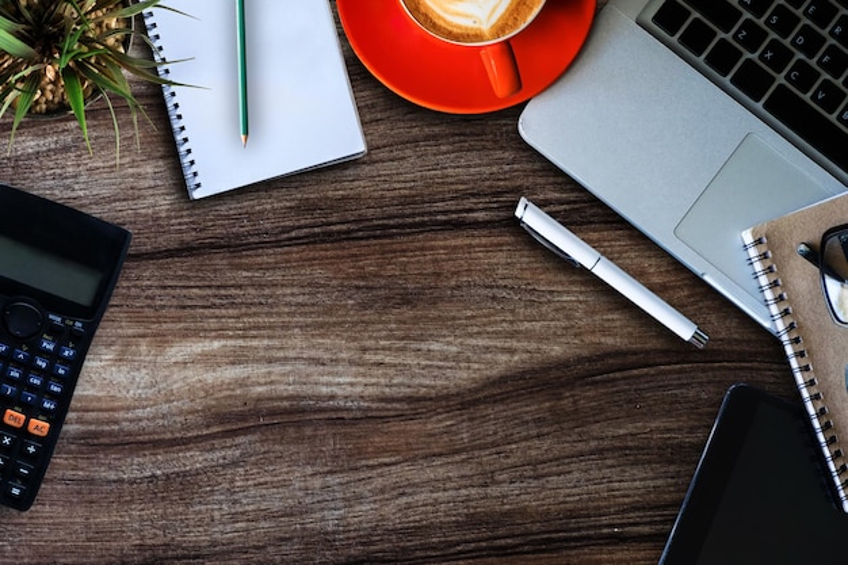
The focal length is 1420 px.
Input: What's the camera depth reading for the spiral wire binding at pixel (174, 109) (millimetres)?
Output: 860 mm
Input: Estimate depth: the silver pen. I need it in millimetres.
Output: 859 mm
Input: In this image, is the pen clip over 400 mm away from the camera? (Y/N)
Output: Y
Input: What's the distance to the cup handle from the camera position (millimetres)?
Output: 846 mm
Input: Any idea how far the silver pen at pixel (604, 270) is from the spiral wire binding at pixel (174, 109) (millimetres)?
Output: 278 mm
